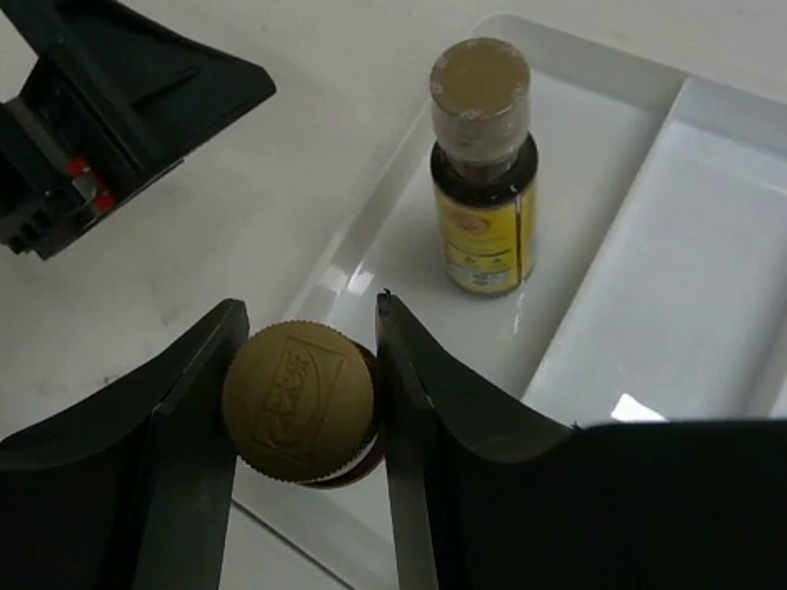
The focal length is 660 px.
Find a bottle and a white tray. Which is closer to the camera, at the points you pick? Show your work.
Bottle: at (484, 157), depth: about 19.5 cm
White tray: at (694, 289), depth: about 29.2 cm
Depths: 19.5 < 29.2
Closer to the camera: bottle
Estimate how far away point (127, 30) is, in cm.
22.9
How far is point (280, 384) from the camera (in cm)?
10.5
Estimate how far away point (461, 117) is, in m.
0.181
